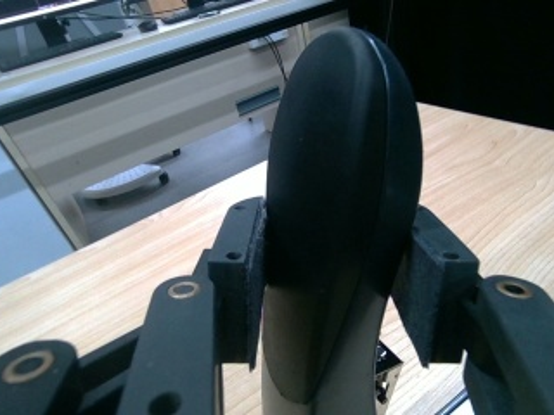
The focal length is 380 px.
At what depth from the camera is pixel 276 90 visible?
1.64 meters

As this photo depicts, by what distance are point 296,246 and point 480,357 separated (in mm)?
43

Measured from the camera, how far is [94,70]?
1036mm

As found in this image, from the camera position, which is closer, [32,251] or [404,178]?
[404,178]

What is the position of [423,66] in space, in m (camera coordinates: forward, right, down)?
(1.459, 0.577, -0.556)

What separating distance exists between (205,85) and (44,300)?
1.20 m

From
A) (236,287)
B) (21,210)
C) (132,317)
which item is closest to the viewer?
(236,287)

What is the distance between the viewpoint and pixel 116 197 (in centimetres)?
194.7

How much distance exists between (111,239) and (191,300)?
1.645 ft

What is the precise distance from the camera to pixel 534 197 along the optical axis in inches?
15.60

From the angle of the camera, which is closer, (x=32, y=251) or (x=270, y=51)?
(x=32, y=251)

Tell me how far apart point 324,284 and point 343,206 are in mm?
18

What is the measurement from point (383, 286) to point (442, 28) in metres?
1.56

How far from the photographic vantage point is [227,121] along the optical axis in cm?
160.7

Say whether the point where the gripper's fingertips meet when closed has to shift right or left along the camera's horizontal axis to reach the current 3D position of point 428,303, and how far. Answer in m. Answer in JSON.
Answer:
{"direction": "right", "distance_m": 0.019}

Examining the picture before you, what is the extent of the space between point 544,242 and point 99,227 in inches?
69.88

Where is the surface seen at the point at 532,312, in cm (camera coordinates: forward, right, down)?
(6.1, 4.3, 1.8)

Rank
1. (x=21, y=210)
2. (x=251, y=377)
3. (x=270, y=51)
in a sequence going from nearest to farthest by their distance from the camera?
(x=251, y=377) → (x=21, y=210) → (x=270, y=51)

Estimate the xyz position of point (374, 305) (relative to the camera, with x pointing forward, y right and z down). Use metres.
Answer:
(0.087, 0.023, 0.023)

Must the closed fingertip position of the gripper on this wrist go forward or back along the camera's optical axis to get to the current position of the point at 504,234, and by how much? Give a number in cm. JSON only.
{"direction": "forward", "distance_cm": 25.2}

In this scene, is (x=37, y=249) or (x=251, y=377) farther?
(x=37, y=249)

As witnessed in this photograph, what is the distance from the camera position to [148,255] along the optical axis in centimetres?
47.3

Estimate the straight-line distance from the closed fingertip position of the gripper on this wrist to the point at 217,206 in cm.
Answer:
42.8

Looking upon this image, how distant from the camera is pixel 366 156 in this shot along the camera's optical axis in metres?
0.08

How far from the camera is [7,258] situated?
51.28 inches

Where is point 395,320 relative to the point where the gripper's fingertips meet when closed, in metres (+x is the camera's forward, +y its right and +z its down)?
(0.201, 0.088, 0.088)

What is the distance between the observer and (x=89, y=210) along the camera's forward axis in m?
1.91
